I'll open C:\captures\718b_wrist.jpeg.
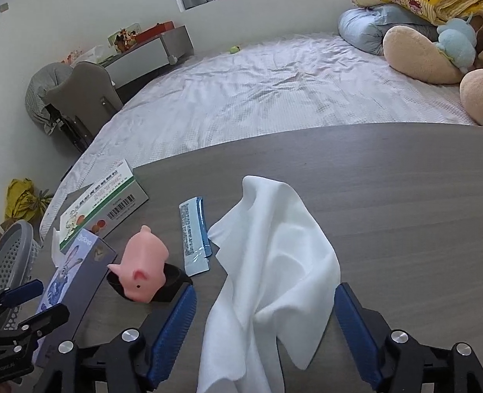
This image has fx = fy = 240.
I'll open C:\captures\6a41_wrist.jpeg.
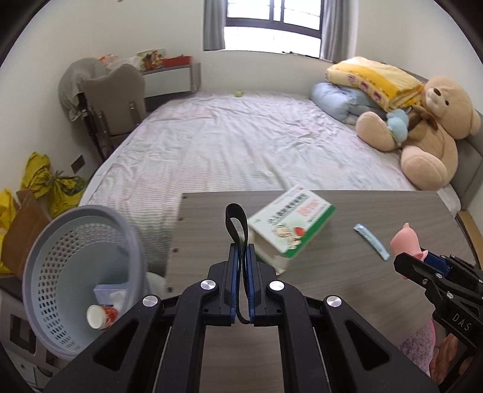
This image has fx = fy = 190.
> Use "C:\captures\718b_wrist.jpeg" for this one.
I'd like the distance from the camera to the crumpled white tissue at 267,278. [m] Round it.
0.13
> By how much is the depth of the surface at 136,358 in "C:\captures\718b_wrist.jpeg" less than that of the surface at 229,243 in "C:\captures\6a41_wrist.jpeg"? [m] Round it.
0.19
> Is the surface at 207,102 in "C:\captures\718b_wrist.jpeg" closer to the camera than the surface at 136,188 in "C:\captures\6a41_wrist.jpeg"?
no
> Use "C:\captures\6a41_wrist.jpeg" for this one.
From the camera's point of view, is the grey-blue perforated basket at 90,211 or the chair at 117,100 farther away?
chair
